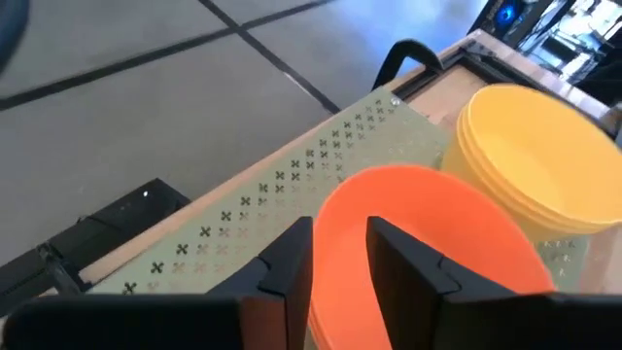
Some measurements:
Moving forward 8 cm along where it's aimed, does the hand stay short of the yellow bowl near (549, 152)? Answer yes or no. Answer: yes
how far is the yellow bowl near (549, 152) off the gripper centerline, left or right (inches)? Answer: 6.9 in to the right
